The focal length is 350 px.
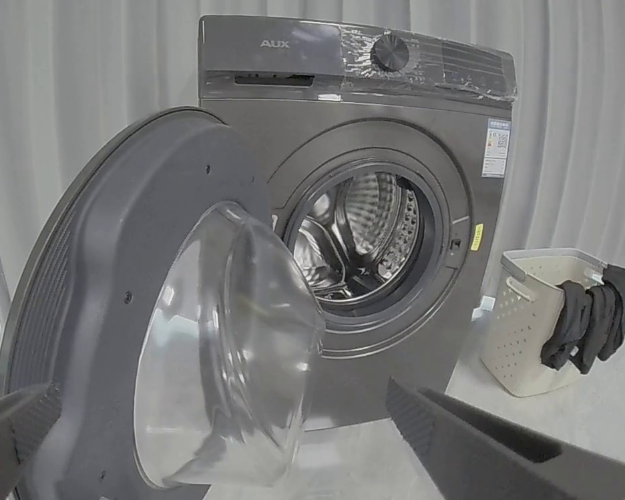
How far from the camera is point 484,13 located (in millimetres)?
1020

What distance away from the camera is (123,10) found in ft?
2.124

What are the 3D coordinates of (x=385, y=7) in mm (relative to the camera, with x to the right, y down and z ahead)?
(257, -709, 917)

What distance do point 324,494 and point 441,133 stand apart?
2.383ft

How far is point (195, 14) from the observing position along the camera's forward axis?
2.489ft

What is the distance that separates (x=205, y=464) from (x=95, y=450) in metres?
0.095

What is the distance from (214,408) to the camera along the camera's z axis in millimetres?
232

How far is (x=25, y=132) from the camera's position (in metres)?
0.701

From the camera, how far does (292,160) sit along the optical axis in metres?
0.541

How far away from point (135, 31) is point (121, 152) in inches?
30.88

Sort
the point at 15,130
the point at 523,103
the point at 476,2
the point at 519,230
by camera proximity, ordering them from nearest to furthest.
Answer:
the point at 15,130 < the point at 476,2 < the point at 523,103 < the point at 519,230

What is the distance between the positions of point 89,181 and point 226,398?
0.174 meters

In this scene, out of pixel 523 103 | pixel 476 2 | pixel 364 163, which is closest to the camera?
pixel 364 163

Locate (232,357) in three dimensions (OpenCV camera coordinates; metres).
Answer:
(-0.055, 0.078, 0.243)

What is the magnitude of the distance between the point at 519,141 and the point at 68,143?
1.530 metres

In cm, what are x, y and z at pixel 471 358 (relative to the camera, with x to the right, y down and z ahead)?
(53.1, 35.5, 113.5)

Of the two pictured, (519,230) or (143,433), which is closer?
(143,433)

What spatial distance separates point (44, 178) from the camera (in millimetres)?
749

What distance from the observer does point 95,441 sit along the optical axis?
16.7 centimetres

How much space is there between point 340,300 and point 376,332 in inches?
3.91

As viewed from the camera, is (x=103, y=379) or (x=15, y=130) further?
(x=15, y=130)

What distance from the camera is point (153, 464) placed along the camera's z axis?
22.4 cm

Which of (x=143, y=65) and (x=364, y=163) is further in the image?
(x=143, y=65)
